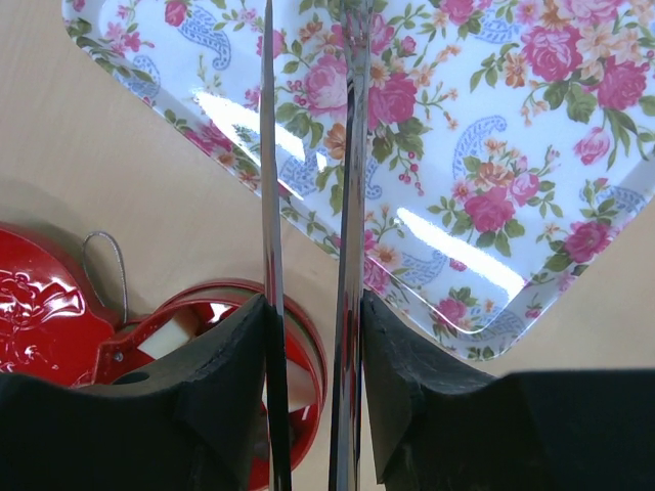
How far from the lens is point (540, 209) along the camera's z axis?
0.217 m

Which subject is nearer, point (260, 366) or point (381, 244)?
point (260, 366)

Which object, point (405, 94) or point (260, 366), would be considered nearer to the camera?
point (260, 366)

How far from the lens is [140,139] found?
0.224 metres

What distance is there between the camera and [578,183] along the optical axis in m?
0.215

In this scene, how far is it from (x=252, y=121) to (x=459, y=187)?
0.117m

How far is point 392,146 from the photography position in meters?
0.216

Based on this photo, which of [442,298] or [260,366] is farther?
[442,298]

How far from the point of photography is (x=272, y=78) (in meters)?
0.211

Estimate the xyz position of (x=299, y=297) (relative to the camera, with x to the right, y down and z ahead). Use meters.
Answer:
(-0.017, 0.028, 0.232)

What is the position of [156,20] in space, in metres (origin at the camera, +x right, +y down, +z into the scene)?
(-0.092, -0.121, 0.212)

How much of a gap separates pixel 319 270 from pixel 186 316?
76 mm

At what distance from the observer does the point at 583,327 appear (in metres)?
0.226

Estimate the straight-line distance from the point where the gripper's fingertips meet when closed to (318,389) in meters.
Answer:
0.084

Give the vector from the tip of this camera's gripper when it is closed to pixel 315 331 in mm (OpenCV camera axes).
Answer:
(-3, 28, 82)

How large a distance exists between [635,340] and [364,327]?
0.195 metres

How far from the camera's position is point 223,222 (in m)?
0.228

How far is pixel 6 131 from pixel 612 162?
13.15 inches

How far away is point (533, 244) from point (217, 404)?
0.198 metres

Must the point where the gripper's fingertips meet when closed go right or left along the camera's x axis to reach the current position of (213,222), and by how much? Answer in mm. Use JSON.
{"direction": "left", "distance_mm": 60}

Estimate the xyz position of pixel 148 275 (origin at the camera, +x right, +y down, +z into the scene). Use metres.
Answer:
(-0.105, 0.016, 0.234)

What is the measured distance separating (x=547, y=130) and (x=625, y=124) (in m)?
0.041

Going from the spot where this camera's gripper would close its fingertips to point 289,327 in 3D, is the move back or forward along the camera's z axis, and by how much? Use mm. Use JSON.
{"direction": "forward", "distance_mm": 54}

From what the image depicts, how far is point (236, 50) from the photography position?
0.212 meters

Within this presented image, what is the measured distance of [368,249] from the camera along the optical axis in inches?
8.85
